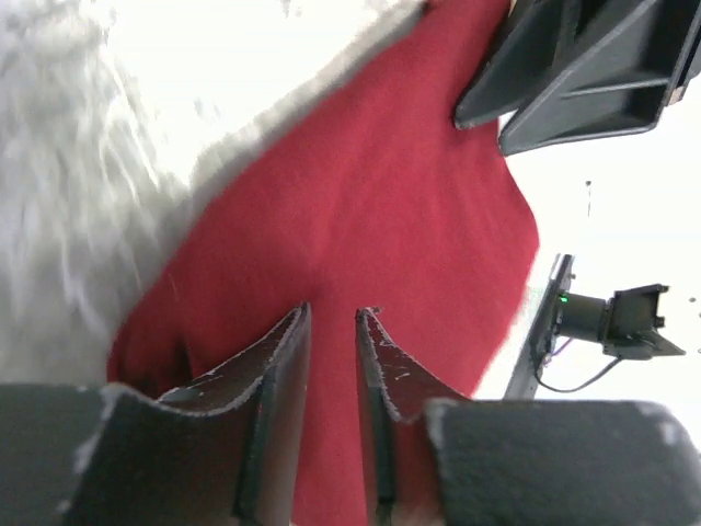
est. distance the maroon cloth at (383, 186) to the spot at pixel (170, 210) = 8.7 centimetres.
est. distance the spot at pixel (512, 382) to the spot at pixel (295, 46) = 45.7 centimetres.
est. distance the spot at pixel (538, 68) to the spot at pixel (274, 249) = 18.4 centimetres.
est. distance the spot at pixel (474, 320) to the spot at pixel (661, 201) = 67.3 centimetres.
the maroon cloth at (383, 186) distance from lens = 17.6 centimetres.
closer one (the spot at pixel (538, 68), the spot at pixel (274, 249)) = The spot at pixel (274, 249).
the spot at pixel (661, 201) depth estimate = 72.1 centimetres.
